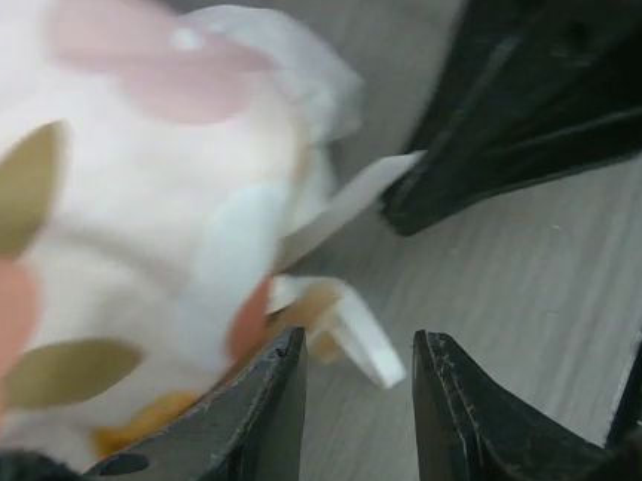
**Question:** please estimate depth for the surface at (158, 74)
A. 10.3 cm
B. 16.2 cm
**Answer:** B.

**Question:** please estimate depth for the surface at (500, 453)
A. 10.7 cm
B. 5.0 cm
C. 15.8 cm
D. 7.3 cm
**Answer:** D.

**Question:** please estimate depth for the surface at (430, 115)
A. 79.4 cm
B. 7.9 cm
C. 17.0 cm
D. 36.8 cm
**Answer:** C.

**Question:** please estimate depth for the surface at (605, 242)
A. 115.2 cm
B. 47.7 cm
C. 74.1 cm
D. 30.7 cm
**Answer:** D.

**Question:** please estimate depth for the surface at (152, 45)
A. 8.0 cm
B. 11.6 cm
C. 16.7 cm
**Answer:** C.

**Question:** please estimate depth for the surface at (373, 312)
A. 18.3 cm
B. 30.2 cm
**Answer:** B.

